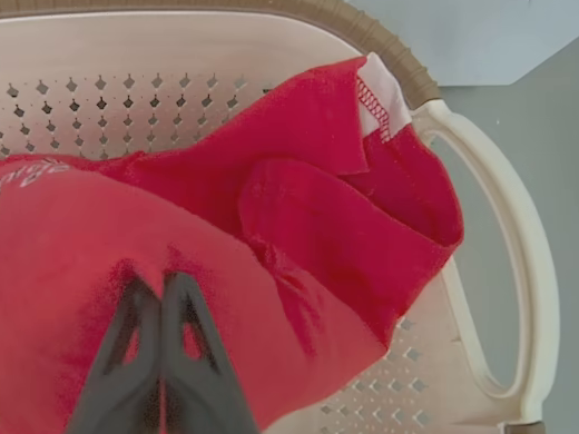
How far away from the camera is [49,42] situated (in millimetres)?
194

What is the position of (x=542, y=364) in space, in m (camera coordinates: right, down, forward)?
(0.073, 0.043, 0.177)

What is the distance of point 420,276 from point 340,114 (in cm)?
6.3

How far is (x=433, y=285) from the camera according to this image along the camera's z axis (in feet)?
0.686

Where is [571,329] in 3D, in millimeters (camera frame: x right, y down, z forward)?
(164, 67, 360)

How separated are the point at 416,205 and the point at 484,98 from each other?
8.71 inches

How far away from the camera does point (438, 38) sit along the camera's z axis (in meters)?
0.311

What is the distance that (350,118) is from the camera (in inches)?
7.92

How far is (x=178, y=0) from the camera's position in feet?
0.652

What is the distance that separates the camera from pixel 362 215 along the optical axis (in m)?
0.199

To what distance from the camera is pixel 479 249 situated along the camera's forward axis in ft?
1.179

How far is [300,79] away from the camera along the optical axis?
0.202 metres

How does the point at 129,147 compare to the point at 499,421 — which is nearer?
the point at 499,421

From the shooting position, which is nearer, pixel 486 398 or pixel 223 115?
pixel 486 398

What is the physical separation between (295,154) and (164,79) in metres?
0.068

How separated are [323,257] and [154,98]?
4.17 inches
